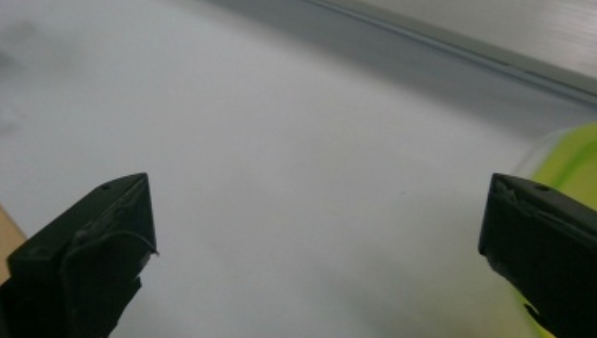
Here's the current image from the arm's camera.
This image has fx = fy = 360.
**Pixel (242, 131) is how far from the camera?
A. 5.5 inches
B. 8.5 inches**
B.

**From this vantage point, how far off is pixel (7, 97)?
A. 17.9 inches
B. 10.0 inches
C. 57.8 inches
D. 32.2 inches**
B.

**Between pixel (387, 291) and pixel (512, 4), which is further from where the shot was taken?
A. pixel (512, 4)
B. pixel (387, 291)**
A.

**I'm trying to figure out how much farther back pixel (113, 90) is than pixel (491, 110). Any idea?
A. 0.5 inches
B. 1.6 inches
C. 0.9 inches
D. 3.0 inches**
B.

